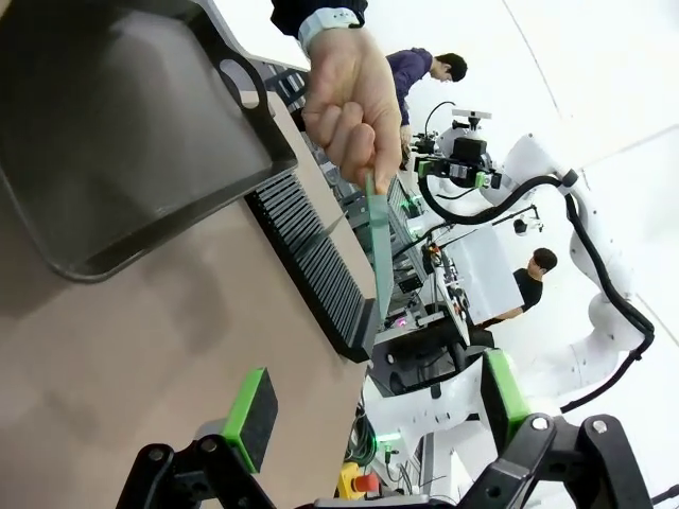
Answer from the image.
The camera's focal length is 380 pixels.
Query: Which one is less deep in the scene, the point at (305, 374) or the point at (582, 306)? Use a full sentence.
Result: Of the two, the point at (305, 374) and the point at (582, 306), the one nearest the camera is the point at (305, 374).
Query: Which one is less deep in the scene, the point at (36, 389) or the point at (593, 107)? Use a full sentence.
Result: Of the two, the point at (36, 389) and the point at (593, 107), the one nearest the camera is the point at (36, 389).
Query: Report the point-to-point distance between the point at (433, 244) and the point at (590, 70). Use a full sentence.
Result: The actual distance between the point at (433, 244) and the point at (590, 70) is close to 2.42m.
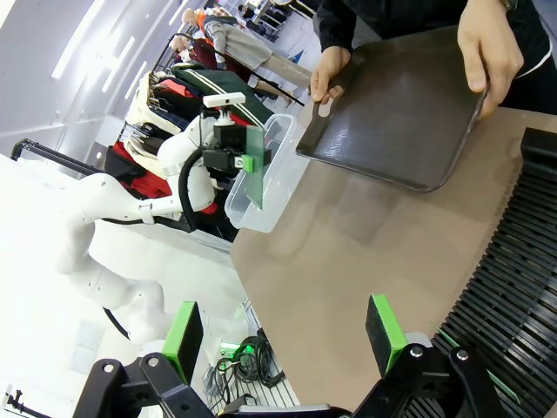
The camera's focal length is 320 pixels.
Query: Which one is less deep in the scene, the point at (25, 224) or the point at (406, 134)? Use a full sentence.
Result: Of the two, the point at (25, 224) and the point at (406, 134), the one nearest the camera is the point at (406, 134).
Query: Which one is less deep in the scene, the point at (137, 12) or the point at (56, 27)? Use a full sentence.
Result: Of the two, the point at (137, 12) and the point at (56, 27), the one nearest the camera is the point at (56, 27).
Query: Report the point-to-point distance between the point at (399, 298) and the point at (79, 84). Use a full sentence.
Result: The actual distance between the point at (399, 298) and the point at (79, 84) is close to 4.27m.
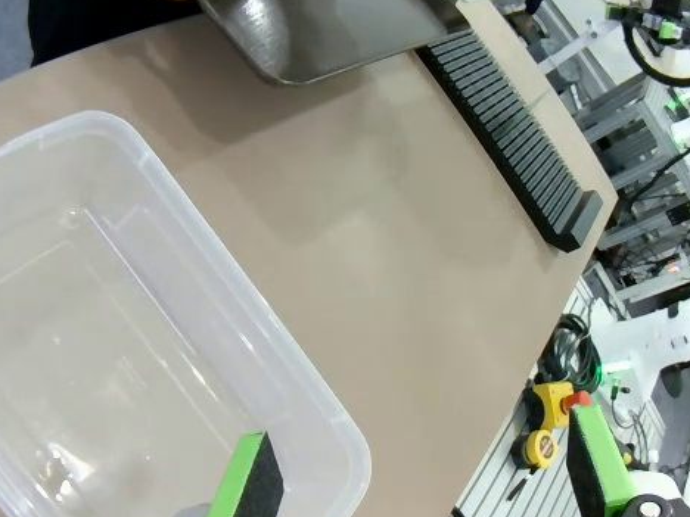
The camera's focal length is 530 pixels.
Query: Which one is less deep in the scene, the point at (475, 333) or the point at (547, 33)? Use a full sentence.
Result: Of the two, the point at (475, 333) and the point at (547, 33), the one nearest the camera is the point at (475, 333).
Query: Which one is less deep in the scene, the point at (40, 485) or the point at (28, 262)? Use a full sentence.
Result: Of the two, the point at (40, 485) and the point at (28, 262), the one nearest the camera is the point at (40, 485).
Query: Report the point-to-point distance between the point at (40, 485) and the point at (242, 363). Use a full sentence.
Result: The actual distance between the point at (40, 485) and the point at (242, 363) is close to 0.18m.
